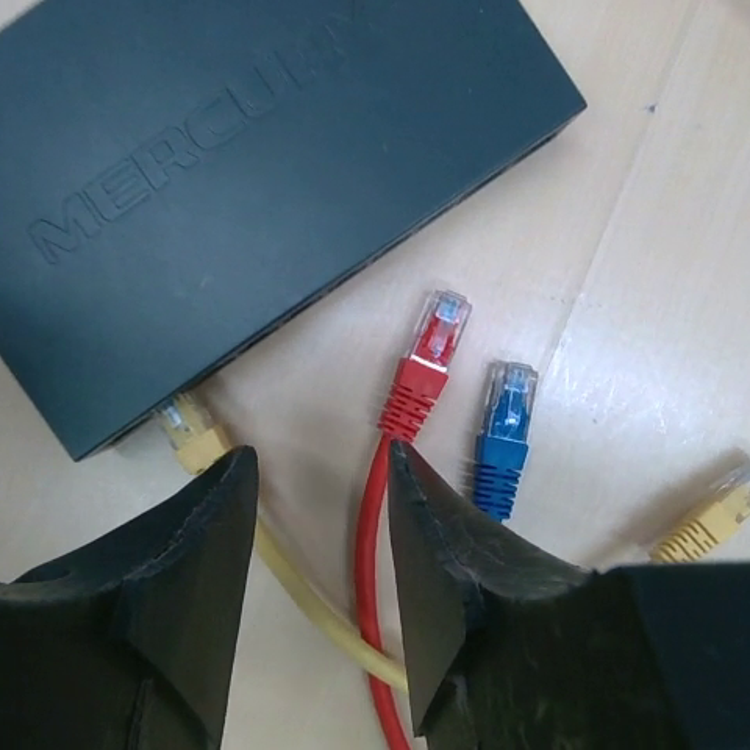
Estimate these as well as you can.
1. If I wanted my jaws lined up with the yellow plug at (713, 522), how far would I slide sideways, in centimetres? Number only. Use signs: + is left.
-10.9
